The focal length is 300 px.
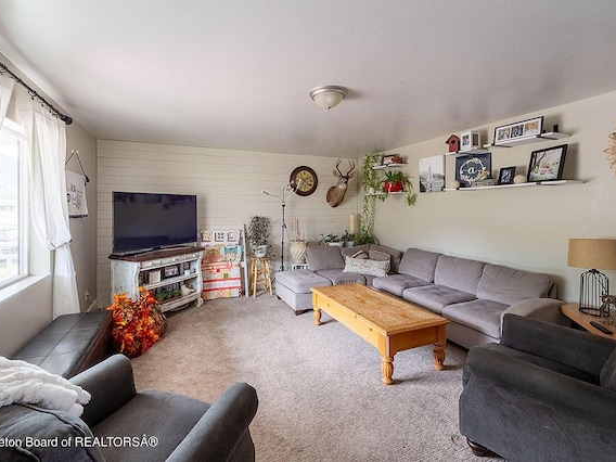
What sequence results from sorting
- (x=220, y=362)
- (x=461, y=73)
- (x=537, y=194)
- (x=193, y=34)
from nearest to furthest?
(x=193, y=34) → (x=461, y=73) → (x=220, y=362) → (x=537, y=194)

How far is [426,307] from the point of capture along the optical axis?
3.28 m

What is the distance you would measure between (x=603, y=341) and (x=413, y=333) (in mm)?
1105

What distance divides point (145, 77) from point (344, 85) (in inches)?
59.2

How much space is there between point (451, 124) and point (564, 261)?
1826mm

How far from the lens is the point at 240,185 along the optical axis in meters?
4.83

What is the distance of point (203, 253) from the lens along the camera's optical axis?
4.45 metres

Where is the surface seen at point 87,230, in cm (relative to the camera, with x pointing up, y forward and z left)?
(1, 364, 276)

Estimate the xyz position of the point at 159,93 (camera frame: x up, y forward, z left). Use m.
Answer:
(1.16, 2.50, 1.26)

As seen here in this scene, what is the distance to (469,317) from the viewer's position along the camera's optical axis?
111 inches

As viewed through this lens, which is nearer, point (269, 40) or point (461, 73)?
point (269, 40)

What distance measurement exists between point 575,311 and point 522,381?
160 centimetres

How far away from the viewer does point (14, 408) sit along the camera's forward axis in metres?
0.71

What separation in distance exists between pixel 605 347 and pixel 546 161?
195cm

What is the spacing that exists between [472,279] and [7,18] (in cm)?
428

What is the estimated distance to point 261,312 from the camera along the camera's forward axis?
13.0 ft

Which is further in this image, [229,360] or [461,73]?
[229,360]

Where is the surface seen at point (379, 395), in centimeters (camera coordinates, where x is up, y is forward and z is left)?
(-121, 224, -52)

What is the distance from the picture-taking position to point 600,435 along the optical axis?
1.30 meters

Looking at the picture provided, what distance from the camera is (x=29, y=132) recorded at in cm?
215

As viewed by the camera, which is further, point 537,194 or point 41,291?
point 537,194

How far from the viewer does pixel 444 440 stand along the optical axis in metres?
1.82

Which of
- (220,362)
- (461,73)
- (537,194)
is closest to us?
(461,73)
